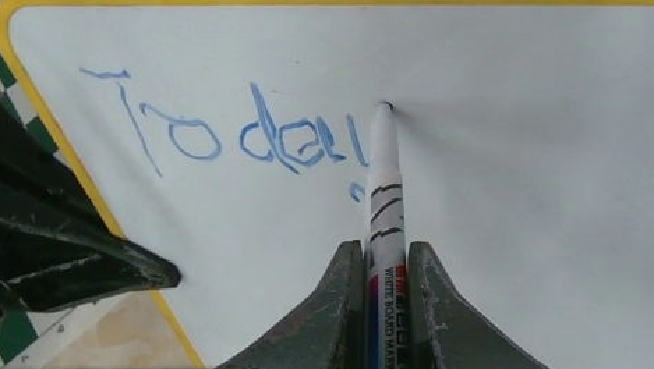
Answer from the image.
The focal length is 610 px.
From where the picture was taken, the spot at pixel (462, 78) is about 16.8 centimeters away.
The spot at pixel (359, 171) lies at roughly 20.9 centimeters from the camera.
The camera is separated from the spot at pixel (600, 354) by 22.1 centimeters.
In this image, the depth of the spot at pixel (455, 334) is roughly 8.6 centimeters.
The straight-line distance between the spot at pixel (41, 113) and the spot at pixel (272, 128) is 10.2 centimeters.
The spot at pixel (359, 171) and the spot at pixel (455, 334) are 12.7 centimeters apart.
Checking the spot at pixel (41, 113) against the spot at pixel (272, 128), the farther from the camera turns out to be the spot at pixel (41, 113).
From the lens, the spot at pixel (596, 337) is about 21.6 centimeters away.
